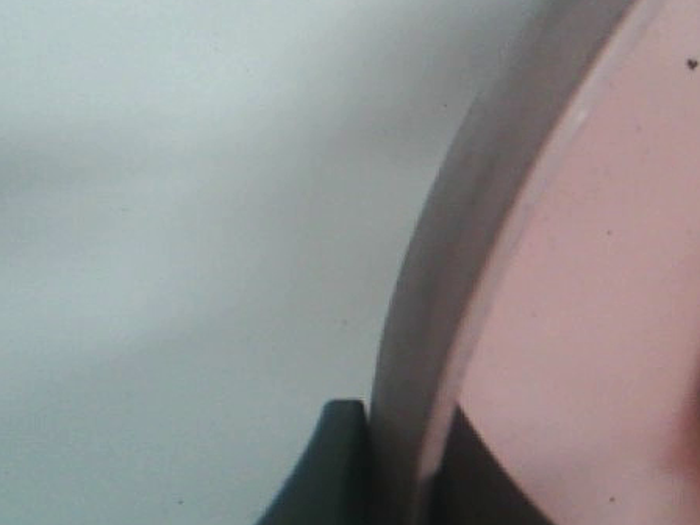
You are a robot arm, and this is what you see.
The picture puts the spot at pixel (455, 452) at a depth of 9.4 cm.
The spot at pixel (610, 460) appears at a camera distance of 14.2 cm.
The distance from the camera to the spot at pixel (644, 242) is 12.8 cm.
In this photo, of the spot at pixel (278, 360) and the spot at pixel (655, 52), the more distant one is the spot at pixel (278, 360).
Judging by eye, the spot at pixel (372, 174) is 22.2 cm from the camera.
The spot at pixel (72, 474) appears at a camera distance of 20.3 cm.
